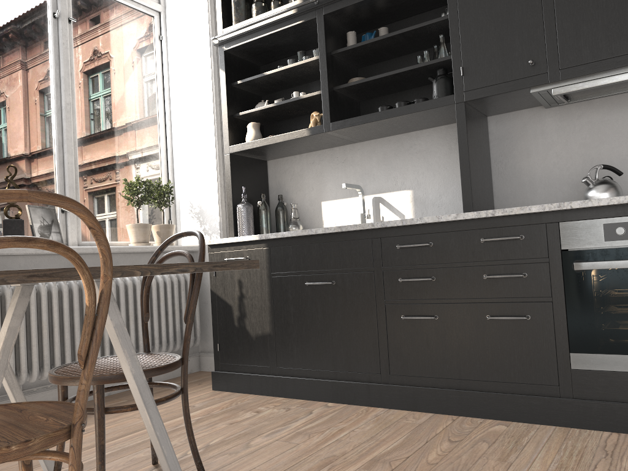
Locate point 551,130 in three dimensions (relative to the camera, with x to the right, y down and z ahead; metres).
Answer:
(1.27, -0.58, 2.91)

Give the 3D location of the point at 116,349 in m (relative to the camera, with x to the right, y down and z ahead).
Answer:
(-0.55, 0.31, 1.52)

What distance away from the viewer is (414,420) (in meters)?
2.53

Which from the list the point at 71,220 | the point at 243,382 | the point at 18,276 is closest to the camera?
the point at 18,276

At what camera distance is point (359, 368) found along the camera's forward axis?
9.40 feet

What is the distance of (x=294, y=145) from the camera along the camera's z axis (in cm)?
352

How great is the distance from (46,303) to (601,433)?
2793mm

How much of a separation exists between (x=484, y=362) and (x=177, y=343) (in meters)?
2.15

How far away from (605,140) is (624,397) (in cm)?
130

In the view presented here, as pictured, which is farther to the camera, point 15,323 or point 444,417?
point 444,417

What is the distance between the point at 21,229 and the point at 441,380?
246cm

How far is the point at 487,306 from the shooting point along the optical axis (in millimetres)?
2493

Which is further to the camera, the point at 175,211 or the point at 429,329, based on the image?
the point at 175,211

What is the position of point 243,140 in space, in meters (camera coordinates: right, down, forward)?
(-0.49, -0.69, 3.77)

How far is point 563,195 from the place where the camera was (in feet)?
9.45

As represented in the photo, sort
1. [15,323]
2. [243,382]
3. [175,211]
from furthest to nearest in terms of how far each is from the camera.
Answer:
[175,211], [243,382], [15,323]

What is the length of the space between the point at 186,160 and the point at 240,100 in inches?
30.0

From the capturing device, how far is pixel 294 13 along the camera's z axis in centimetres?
332

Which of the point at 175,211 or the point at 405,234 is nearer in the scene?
the point at 405,234

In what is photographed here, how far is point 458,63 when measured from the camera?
2777 mm

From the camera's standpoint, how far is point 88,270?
44.1 inches

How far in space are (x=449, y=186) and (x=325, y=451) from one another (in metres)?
1.74

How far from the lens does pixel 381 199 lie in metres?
3.47
